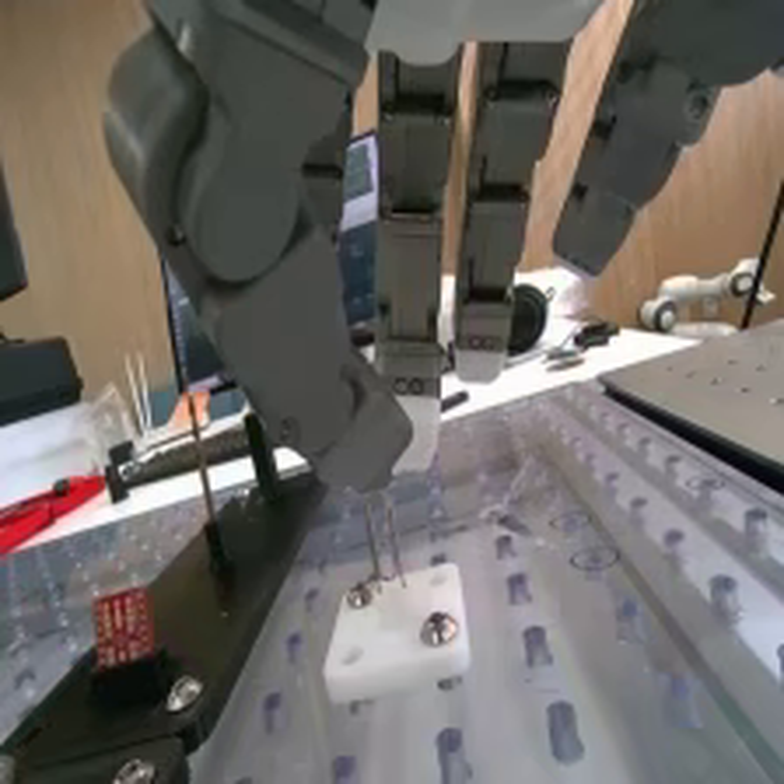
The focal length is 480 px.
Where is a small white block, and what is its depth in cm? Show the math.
Location: (376, 649)
Edge pixels: (331, 649), (464, 618)
Size in the image = √((464 - 331)² + (649 - 618)²) = 137 px
Actual size ≈ 3.8 cm
Distance from the camera = focal length · actual size / size in the image = 480 · 3.8 / 137 = 13.3 cm
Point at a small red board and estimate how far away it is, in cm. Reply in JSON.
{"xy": [124, 621], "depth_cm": 15.2}
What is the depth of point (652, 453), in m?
0.206
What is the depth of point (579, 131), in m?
2.376
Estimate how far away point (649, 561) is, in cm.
14.3
